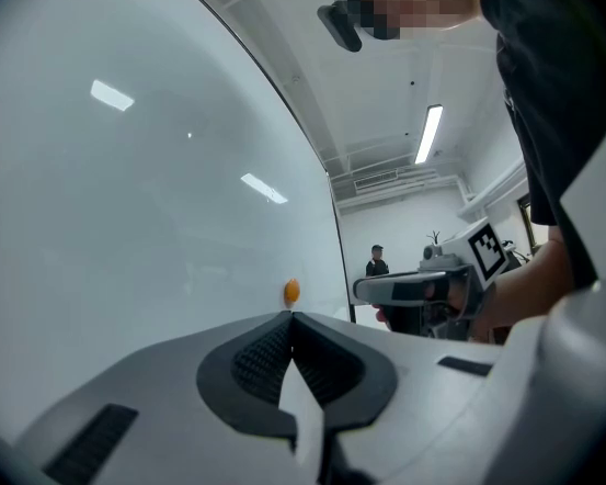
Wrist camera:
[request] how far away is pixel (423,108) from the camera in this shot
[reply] Roughly 1.9 m.
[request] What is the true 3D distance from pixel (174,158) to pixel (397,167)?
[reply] That's roughly 4.1 m.
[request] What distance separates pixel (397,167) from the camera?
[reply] Approximately 3.2 m.
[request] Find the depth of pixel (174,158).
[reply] I'd estimate 0.1 m.
